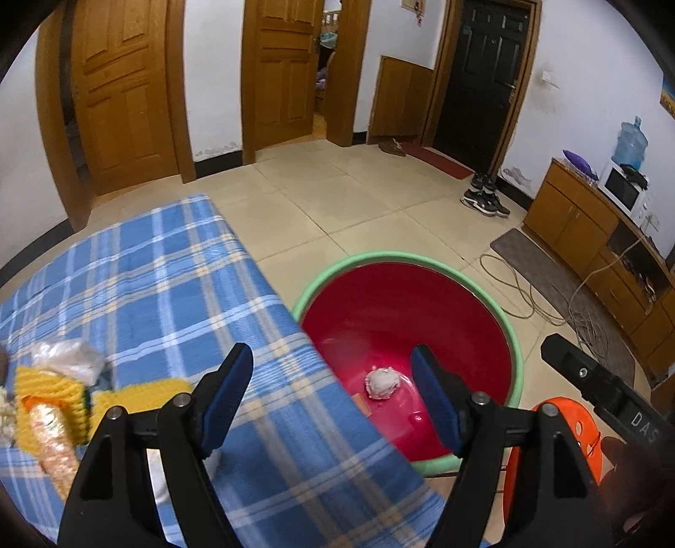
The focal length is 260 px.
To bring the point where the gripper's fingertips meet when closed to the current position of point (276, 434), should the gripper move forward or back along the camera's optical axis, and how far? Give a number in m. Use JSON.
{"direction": "forward", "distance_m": 0.019}

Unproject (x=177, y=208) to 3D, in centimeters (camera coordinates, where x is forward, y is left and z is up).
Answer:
(30.5, 21.9, 9.8)

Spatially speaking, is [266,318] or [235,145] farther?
[235,145]

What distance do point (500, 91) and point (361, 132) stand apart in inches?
55.73

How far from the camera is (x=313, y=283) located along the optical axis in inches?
10.74

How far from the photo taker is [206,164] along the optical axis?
1478 millimetres

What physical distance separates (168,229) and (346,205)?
1193mm

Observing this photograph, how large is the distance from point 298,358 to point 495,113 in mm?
2623

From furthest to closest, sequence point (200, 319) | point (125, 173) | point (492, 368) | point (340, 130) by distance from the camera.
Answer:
point (340, 130) → point (125, 173) → point (492, 368) → point (200, 319)

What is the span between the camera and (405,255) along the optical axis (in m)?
0.30

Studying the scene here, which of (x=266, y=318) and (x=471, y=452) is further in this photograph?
(x=266, y=318)

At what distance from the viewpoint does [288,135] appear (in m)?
2.03

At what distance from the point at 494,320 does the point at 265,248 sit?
0.99 m

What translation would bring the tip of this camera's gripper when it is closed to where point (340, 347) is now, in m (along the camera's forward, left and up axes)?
(0.258, -0.010, -0.070)

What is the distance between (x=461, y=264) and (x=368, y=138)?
63.31 inches

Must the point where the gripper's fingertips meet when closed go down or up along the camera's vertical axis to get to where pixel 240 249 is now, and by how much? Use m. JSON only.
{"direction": "up", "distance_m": 0.067}

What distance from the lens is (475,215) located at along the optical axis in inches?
59.04

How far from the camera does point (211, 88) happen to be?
112.4 cm

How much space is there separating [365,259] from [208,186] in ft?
4.96

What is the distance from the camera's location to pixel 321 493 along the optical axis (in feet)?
0.41

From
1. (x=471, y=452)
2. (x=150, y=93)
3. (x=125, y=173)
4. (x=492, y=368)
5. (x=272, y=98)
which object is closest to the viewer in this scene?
(x=471, y=452)

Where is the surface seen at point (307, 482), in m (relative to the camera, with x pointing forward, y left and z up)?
(0.129, 0.018, -0.131)

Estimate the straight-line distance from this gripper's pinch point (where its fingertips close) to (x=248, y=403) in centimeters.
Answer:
8.6

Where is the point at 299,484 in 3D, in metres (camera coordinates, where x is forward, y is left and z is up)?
(0.127, 0.022, -0.133)

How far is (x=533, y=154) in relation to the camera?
1492mm

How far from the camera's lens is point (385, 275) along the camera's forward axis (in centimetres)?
31.7

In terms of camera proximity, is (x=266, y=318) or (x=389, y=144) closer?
(x=266, y=318)
